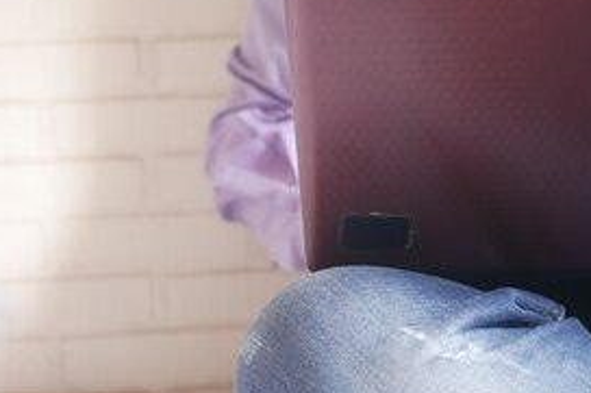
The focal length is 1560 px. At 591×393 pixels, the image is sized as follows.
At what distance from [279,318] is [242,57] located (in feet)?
1.60

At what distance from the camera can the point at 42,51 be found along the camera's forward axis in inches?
62.8

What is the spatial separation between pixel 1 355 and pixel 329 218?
822mm

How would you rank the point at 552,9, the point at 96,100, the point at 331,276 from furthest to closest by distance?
the point at 96,100
the point at 331,276
the point at 552,9

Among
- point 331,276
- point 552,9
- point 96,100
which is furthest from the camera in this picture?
point 96,100

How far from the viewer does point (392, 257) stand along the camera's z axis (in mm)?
959

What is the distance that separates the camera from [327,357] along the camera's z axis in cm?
94

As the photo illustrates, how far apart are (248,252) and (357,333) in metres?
0.73

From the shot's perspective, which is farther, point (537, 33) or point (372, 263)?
point (372, 263)

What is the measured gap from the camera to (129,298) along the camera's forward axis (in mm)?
1656

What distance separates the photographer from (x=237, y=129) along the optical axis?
4.29 feet

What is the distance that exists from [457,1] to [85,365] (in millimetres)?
965

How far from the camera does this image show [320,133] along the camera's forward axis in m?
0.86

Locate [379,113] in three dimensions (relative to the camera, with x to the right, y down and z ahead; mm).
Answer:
(45, -45, 844)

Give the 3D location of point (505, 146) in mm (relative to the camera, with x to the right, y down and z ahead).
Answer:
(116, -28, 860)

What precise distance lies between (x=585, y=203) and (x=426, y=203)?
3.6 inches

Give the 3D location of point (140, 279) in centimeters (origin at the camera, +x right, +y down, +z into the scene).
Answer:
(-16, 9, 165)

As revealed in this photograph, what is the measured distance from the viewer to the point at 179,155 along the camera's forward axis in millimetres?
1623

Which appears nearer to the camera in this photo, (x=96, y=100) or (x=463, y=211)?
(x=463, y=211)

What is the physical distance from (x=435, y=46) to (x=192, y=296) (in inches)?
34.9

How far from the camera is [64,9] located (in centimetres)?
159

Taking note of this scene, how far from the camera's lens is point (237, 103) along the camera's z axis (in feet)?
4.43
